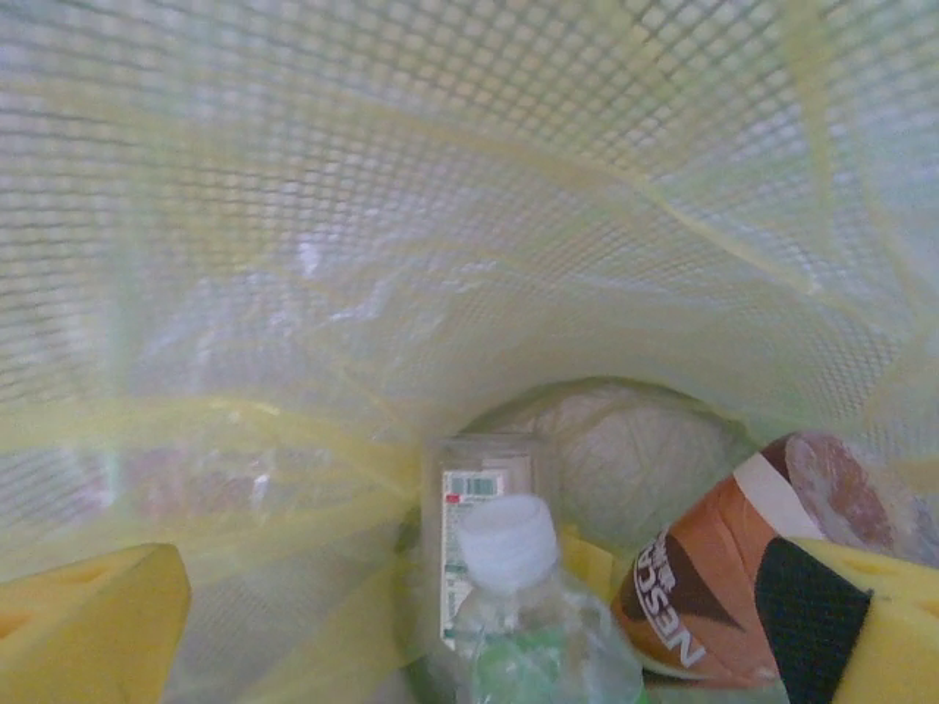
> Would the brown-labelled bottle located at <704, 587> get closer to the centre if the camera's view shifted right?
yes
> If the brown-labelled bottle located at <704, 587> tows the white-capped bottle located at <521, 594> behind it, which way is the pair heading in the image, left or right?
right
